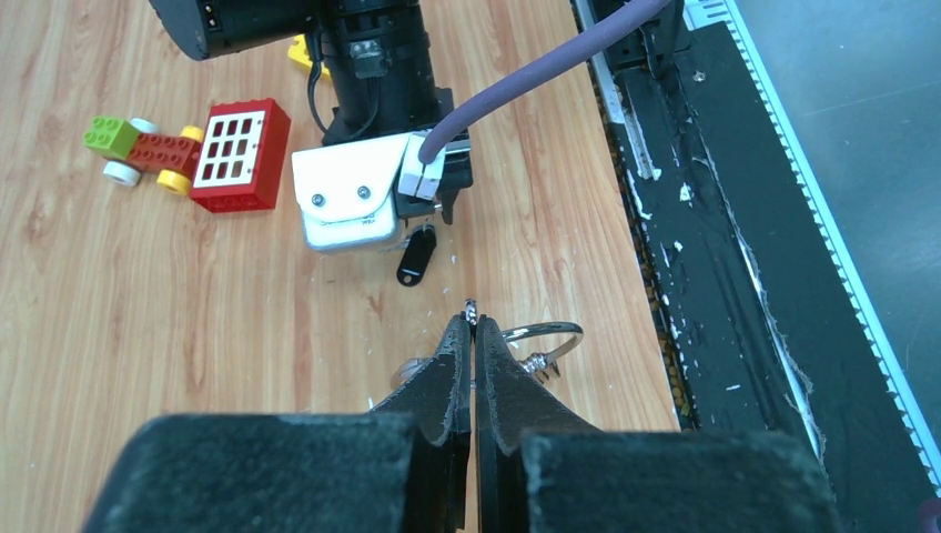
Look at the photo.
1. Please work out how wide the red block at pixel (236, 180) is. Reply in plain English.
The breadth of the red block at pixel (236, 180) is about 6.7 centimeters.
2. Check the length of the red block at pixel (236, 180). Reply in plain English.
The longest side of the red block at pixel (236, 180) is approximately 10.1 centimeters.
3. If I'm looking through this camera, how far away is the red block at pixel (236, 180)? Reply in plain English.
Along the camera's viewing axis, the red block at pixel (236, 180) is 40.3 centimeters out.
